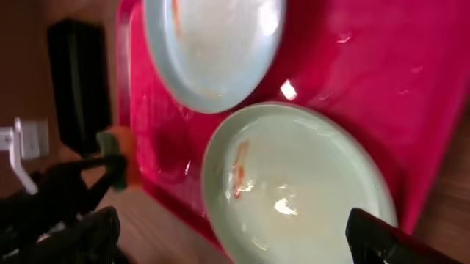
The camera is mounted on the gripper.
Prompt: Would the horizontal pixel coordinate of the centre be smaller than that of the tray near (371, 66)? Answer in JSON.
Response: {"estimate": "yes"}

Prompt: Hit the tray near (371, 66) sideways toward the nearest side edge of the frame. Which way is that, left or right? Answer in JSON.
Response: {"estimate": "right"}

